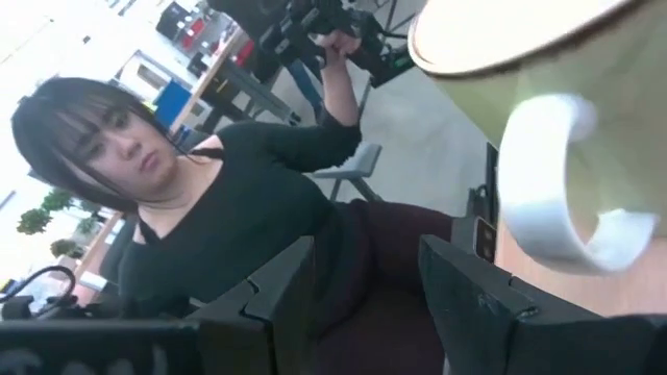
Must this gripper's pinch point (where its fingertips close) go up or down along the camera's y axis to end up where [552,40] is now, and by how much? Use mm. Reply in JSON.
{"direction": "up", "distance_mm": 66}

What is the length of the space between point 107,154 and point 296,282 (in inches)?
27.11

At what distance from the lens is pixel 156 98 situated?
96.98 inches

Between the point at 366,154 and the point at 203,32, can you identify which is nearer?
the point at 366,154

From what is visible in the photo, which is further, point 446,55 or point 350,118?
point 350,118

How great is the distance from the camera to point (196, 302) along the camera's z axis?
2.233 ft

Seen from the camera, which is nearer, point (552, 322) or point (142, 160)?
point (552, 322)

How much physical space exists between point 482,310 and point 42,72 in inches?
167.17

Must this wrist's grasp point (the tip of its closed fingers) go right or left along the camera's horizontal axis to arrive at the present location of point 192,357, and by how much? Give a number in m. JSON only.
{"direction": "left", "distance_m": 0.026}

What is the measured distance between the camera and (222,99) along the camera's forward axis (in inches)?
124.90

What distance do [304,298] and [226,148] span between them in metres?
0.710

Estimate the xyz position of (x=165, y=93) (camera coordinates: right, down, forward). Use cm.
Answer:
(-126.4, -71.4, 249.8)

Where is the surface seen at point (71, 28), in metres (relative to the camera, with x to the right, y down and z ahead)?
(-2.584, -1.574, 3.276)

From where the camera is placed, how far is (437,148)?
1726 mm

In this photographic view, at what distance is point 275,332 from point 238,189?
0.684m

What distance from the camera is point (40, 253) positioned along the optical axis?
2.435m

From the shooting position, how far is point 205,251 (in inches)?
26.62

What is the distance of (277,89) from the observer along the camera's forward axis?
3.618m

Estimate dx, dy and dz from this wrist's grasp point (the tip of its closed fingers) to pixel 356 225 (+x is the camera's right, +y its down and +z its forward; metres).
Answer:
(0.039, 0.064, 0.658)

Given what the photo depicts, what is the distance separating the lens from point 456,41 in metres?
0.143

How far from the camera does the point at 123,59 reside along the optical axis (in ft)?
11.558

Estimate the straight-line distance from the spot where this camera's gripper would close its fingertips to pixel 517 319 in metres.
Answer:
0.056

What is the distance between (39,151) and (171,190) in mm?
226

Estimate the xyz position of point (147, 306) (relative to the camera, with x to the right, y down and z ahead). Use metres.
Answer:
(-0.369, 0.232, 0.660)

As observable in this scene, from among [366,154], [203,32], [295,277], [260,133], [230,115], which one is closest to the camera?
[295,277]

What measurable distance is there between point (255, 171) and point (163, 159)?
0.185 metres

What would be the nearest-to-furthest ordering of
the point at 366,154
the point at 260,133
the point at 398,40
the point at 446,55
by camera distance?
1. the point at 446,55
2. the point at 398,40
3. the point at 260,133
4. the point at 366,154
